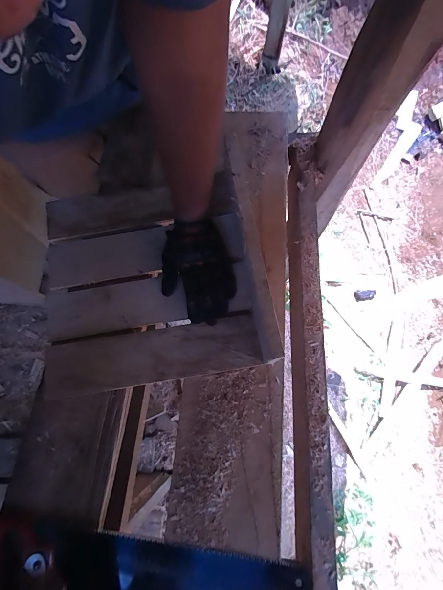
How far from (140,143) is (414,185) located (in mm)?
2025

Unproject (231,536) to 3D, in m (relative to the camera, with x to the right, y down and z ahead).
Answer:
(0.014, 0.351, 0.413)

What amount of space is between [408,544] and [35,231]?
232.0 centimetres

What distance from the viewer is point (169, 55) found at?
258 mm

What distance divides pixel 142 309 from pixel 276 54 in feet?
5.881

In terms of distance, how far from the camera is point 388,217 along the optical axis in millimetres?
1851

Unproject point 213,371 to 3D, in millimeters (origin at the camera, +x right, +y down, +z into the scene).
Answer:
(-13, 128, 475)

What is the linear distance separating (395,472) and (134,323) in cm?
180.1

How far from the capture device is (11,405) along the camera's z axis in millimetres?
1068

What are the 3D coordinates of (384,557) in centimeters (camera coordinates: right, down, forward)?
(82.6, 133.2, 144.3)

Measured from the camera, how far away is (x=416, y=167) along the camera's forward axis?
6.366 feet

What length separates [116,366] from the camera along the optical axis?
0.488m

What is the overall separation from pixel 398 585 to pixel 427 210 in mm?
2108

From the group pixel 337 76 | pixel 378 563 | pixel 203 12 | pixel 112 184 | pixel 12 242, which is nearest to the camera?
pixel 203 12

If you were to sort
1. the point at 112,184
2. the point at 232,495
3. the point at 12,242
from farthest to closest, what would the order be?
the point at 12,242, the point at 112,184, the point at 232,495

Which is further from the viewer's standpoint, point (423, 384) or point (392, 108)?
point (423, 384)

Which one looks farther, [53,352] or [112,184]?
[112,184]

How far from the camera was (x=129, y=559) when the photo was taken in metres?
0.401

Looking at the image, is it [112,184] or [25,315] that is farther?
[25,315]

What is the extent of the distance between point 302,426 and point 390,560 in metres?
1.626

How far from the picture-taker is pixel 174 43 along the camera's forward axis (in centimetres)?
24.8

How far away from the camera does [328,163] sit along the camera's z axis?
0.590 metres

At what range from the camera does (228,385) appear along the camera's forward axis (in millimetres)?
478
